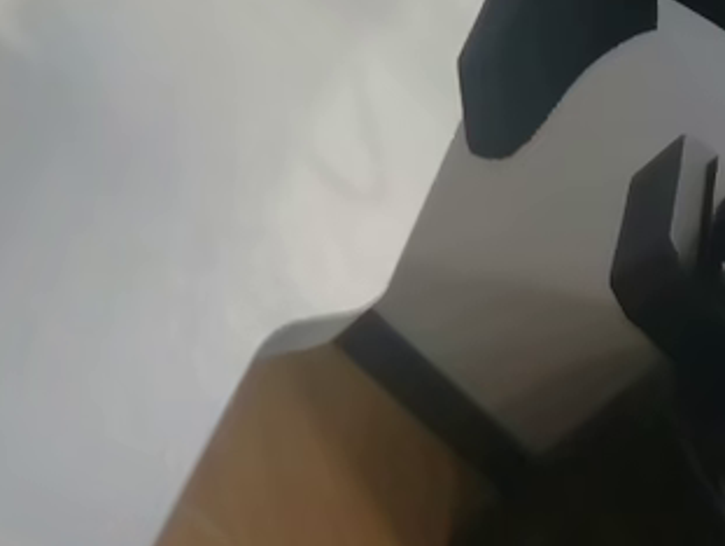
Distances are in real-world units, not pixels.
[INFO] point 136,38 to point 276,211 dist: 6.0 centimetres.
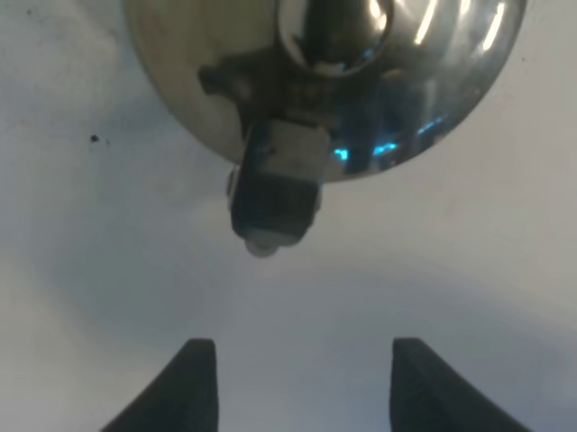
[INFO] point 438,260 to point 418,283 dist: 1.5 centimetres.
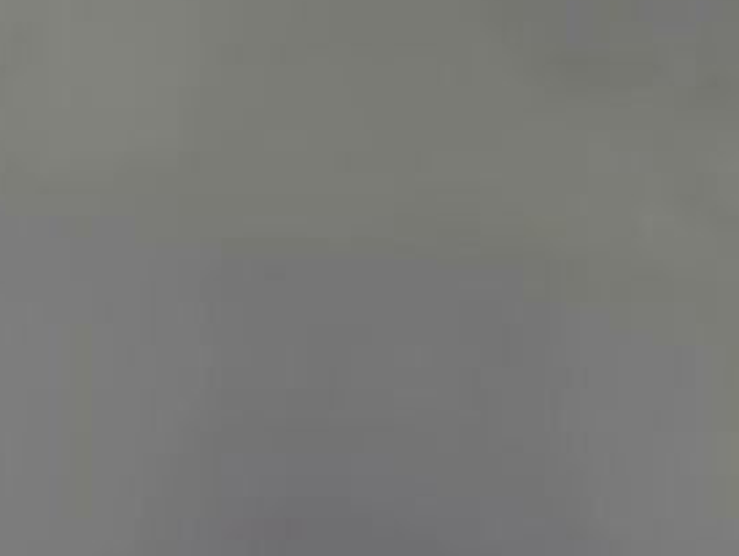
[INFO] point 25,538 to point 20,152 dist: 10.1 centimetres.
